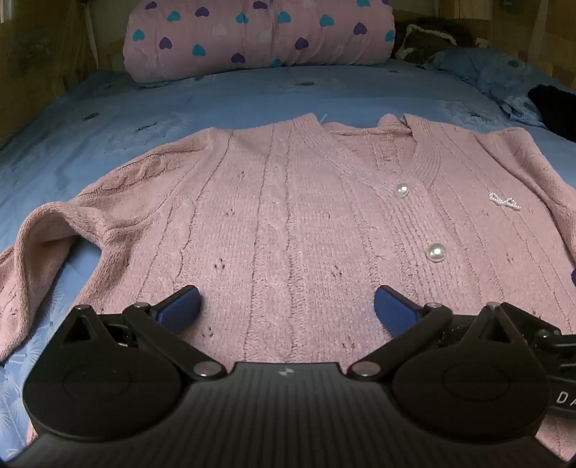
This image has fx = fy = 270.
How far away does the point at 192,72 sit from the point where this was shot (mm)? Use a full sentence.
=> The z-distance from the camera to the point at 192,72 is 702 mm.
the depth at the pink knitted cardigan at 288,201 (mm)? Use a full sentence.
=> From the viewpoint of this photo, the pink knitted cardigan at 288,201 is 205 mm away.
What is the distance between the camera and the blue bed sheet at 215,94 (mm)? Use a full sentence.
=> The range from the camera to the blue bed sheet at 215,94 is 522 mm.
